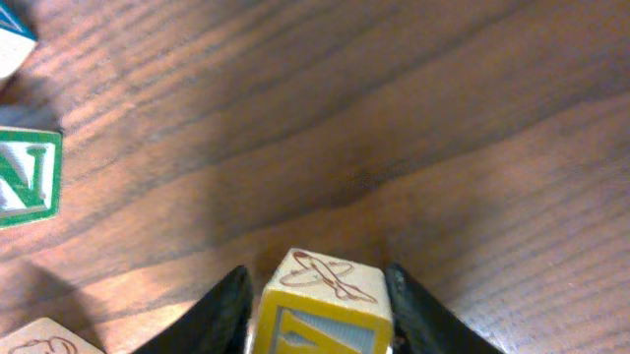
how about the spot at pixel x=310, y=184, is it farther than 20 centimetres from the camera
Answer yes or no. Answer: No.
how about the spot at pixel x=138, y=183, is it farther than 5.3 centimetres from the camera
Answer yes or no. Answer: Yes.
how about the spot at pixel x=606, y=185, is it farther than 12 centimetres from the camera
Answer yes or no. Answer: No.
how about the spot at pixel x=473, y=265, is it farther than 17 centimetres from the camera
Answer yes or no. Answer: No.
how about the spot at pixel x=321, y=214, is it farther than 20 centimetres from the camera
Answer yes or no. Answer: No.
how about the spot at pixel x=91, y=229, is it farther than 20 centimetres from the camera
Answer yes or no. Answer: No.
